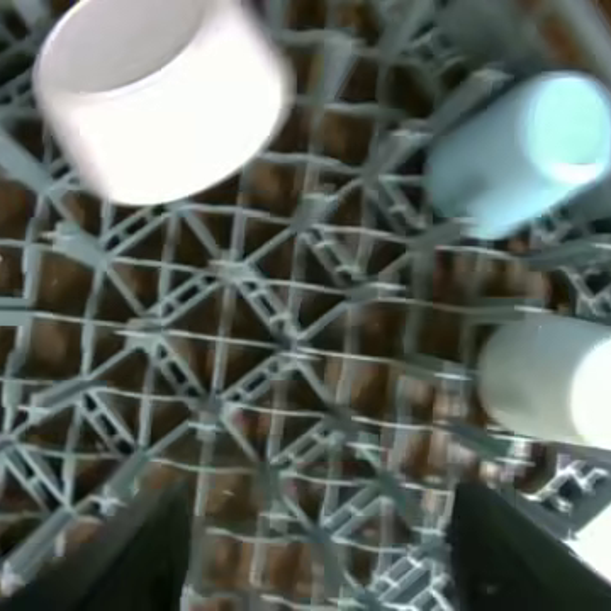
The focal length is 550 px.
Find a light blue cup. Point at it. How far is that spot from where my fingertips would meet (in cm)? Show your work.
Where the fingertips would meet: pixel (318, 507), depth ~ 9.5 cm
Light blue cup: pixel (540, 145), depth ~ 26.2 cm
Forward = object depth - fingertip depth = 26.2 - 9.5 = 16.7 cm
Right of the fingertips ~ 10.6 cm
Down from the fingertips ~ -11.1 cm
Distance = sqrt(forward**2 + right**2 + down**2) = sqrt(16.7**2 + 10.6**2 + (-11.1)**2) = 22.7 cm
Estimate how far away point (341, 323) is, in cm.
34.2
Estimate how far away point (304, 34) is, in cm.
34.0
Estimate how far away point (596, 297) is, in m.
0.361
